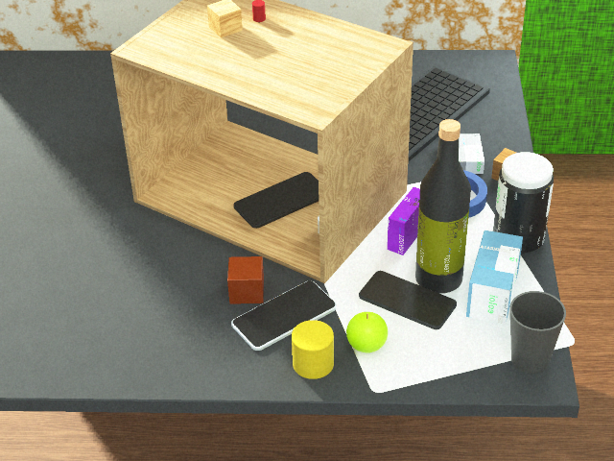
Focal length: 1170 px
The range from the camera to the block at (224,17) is 1.83 metres.
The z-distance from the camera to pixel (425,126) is 2.15 metres.
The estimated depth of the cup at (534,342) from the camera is 1.66 metres.
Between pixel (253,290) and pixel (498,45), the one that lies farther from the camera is pixel (498,45).
